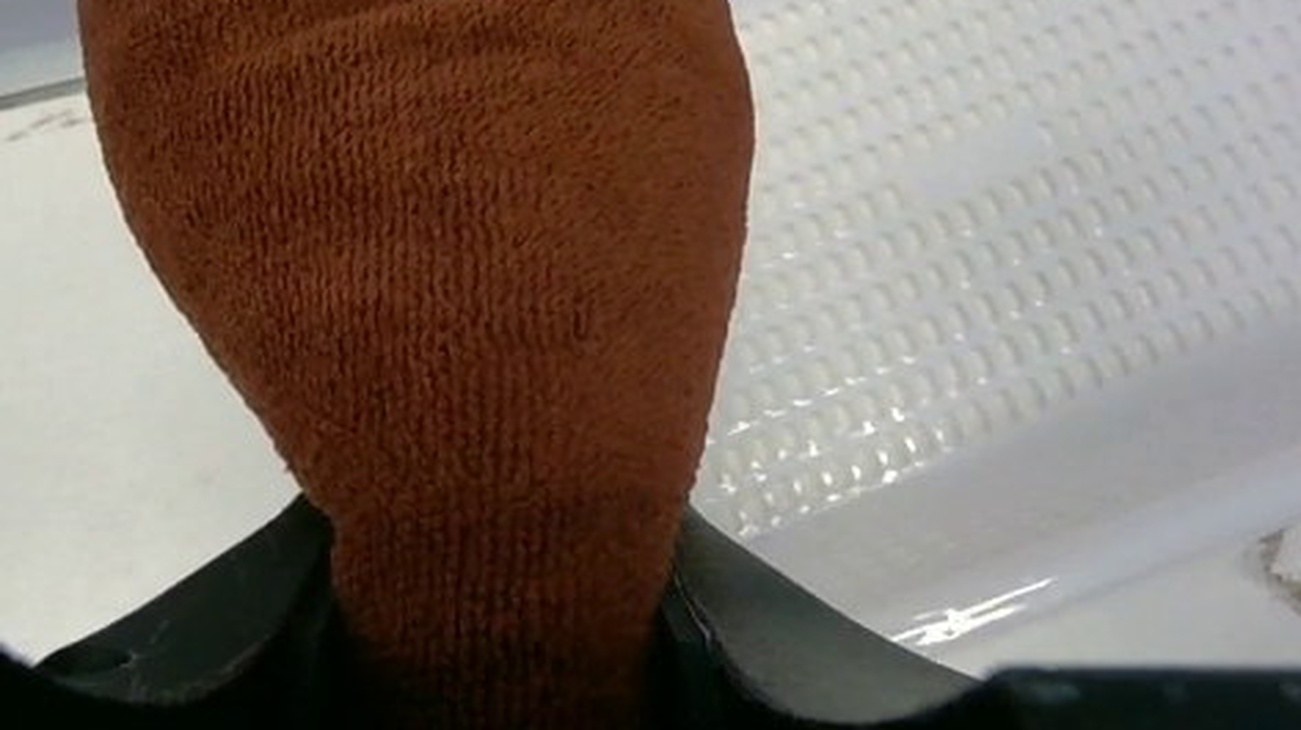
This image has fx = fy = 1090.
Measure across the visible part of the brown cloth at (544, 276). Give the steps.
Physical size ~ 6.3 cm
Opposite edges: (205, 336), (740, 243)
Size in pixels = sqrt((740 - 205)**2 + (336 - 243)**2) = 543 px
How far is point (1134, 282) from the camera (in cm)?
35.2
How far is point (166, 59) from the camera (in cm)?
12.1
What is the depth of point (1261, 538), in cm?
32.8
